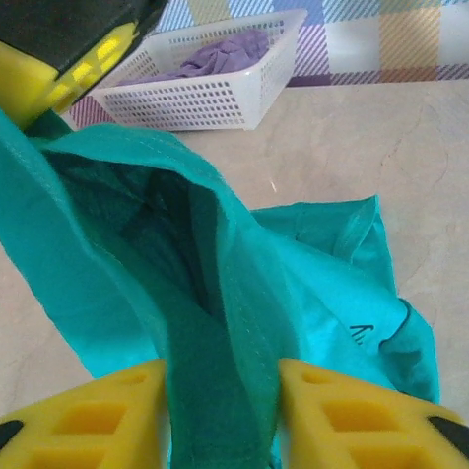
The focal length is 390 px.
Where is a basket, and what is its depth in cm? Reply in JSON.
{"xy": [235, 100], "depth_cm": 55.2}
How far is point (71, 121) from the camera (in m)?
0.714
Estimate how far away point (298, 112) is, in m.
0.603
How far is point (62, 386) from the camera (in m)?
0.352
